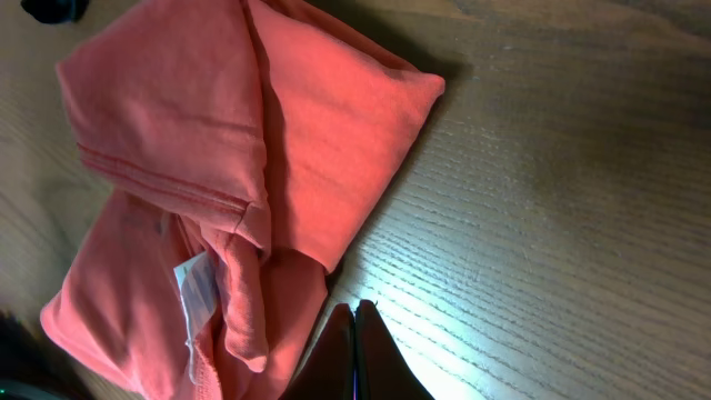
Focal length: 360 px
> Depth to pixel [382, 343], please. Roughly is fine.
approx. 0.07 m
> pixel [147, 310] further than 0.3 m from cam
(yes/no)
no
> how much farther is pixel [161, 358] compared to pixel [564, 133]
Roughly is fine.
approx. 0.06 m
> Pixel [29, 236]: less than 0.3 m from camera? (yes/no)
no
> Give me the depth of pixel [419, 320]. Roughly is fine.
approx. 0.19 m
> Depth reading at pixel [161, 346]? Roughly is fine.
approx. 0.21 m
